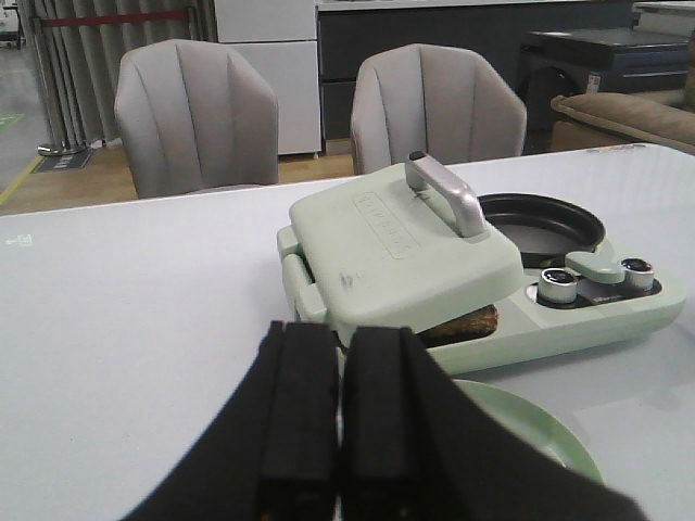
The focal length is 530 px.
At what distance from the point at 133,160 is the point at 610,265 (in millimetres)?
1421

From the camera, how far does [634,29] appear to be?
246.5cm

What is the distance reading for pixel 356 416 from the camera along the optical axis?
3.46 inches

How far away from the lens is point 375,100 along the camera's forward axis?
140.2cm

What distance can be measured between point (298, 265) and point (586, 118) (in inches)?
62.99

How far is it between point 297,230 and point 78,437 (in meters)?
0.268

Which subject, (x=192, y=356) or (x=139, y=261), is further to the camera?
(x=139, y=261)

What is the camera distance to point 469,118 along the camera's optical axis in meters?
1.472

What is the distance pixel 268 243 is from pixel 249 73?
1100 mm

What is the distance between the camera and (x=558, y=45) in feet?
7.317

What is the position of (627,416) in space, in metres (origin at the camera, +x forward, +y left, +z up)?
(0.446, -0.231, -0.149)

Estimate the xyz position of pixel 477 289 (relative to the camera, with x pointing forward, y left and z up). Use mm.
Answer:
(424, -102, -42)

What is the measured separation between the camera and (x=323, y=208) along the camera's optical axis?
57.7 cm

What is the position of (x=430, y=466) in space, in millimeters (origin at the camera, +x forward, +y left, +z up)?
(74, -11, -32)

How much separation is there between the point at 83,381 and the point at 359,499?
1.643 ft

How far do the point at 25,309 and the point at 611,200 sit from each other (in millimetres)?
842

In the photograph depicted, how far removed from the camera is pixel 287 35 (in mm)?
3196

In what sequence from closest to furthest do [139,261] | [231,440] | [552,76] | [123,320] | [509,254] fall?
[231,440], [509,254], [123,320], [139,261], [552,76]

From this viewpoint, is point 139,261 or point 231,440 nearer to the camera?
point 231,440

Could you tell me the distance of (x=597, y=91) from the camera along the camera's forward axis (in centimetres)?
199.5

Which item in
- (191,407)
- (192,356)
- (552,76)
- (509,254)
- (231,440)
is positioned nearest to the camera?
(231,440)

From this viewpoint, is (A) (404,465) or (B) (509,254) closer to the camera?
(A) (404,465)

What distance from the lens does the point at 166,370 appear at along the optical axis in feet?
1.676
